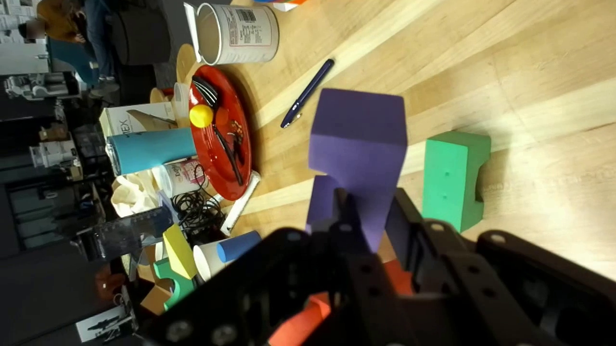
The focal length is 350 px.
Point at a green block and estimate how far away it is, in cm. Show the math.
Location: (445, 185)
Endpoints: (423, 178), (476, 183)
Size in the image = sqrt((476 - 423)^2 + (183 - 178)^2) = 53 px
True size: about 4.1 cm
Distance from the camera = focal length * true size / size in the image = 350 * 4.1 / 53 = 27.1 cm
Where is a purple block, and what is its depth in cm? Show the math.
Location: (360, 154)
Endpoints: (308, 154), (399, 177)
Size in the image = sqrt((399 - 308)^2 + (177 - 154)^2) = 94 px
True size: about 4.0 cm
Distance from the camera = focal length * true size / size in the image = 350 * 4.0 / 94 = 14.9 cm
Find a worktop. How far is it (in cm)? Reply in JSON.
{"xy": [553, 96], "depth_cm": 24.5}
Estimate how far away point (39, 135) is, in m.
4.58
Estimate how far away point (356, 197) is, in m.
0.16
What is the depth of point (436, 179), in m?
0.29
